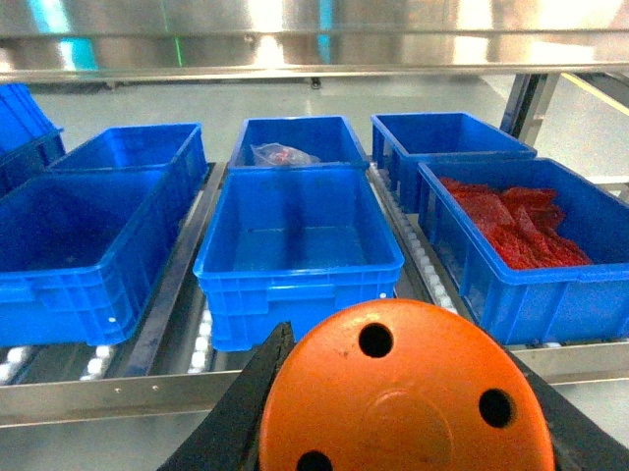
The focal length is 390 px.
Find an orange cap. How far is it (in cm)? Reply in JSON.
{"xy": [403, 393], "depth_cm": 6.4}
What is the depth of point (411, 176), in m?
1.04
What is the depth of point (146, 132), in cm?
134.5
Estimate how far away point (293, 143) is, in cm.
137.5
